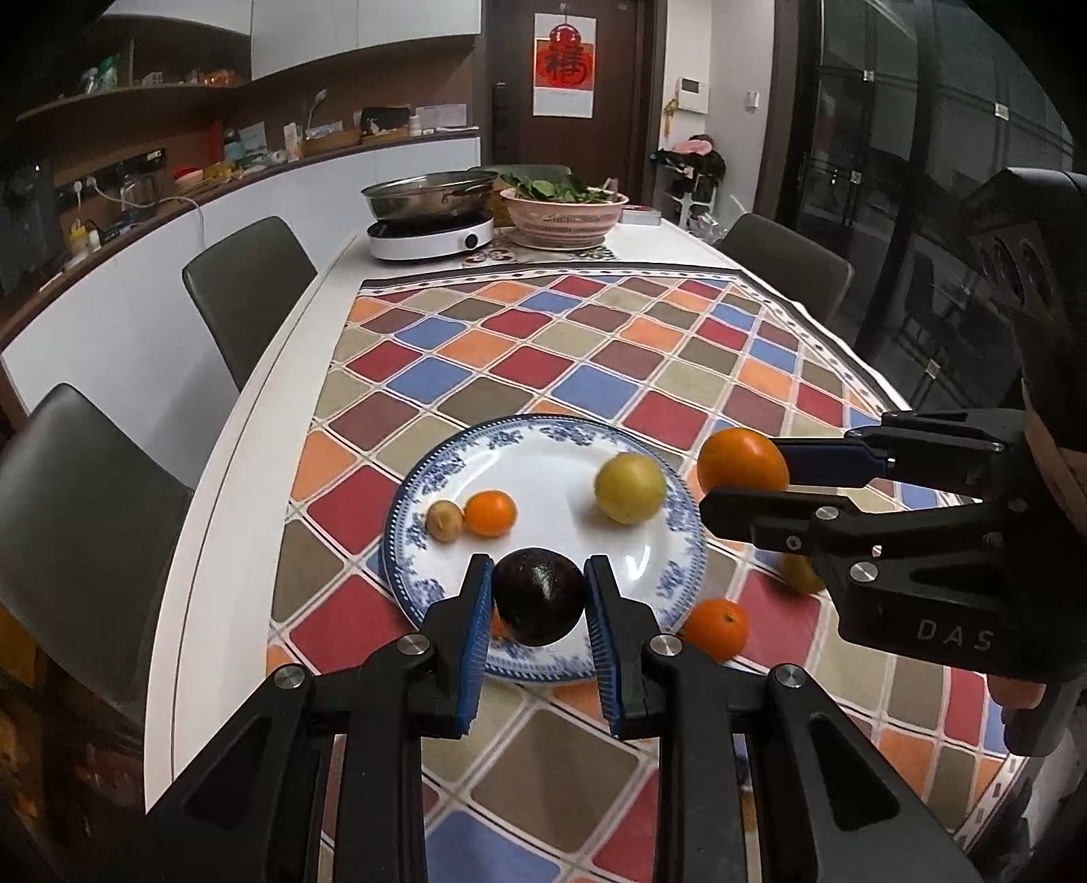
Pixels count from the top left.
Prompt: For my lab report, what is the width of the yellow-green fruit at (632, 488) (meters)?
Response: 0.048

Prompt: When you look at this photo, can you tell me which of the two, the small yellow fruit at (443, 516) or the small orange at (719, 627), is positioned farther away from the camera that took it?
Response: small yellow fruit

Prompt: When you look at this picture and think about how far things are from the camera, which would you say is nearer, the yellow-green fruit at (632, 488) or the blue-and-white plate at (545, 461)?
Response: yellow-green fruit

